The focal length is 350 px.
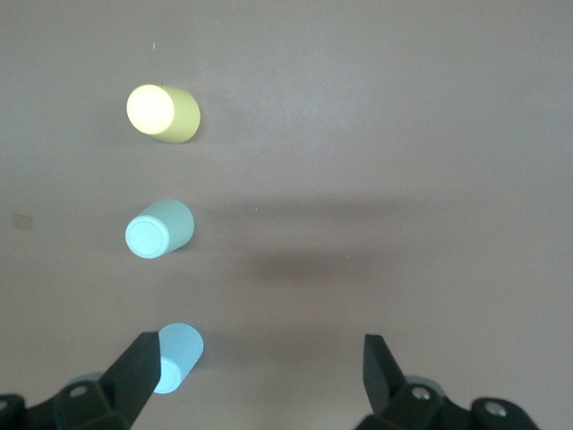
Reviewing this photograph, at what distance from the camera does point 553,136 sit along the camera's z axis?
482 mm

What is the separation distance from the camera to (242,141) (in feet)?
1.611

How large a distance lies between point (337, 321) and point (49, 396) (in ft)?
1.618

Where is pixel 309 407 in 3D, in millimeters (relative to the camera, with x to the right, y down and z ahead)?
(34, 315, 568)

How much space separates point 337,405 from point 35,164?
0.598 metres

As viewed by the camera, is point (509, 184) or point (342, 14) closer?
point (342, 14)

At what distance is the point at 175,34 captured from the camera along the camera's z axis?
1.526 feet

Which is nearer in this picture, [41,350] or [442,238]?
[442,238]

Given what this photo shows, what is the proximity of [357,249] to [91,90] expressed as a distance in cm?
44.2

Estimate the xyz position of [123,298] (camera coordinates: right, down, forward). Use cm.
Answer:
(-25.9, 12.9, 53.8)

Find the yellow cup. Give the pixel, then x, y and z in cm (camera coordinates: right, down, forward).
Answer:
(162, 114), at (-14.8, -11.9, 40.3)

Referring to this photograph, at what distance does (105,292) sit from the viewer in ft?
1.761

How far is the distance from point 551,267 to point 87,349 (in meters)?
0.738

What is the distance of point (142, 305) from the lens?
540 mm

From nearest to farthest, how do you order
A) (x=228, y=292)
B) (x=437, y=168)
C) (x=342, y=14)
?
(x=342, y=14)
(x=437, y=168)
(x=228, y=292)

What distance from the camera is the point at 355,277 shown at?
20.69 inches

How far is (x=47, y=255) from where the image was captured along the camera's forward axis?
20.74 inches

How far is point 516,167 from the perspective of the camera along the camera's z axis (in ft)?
1.612
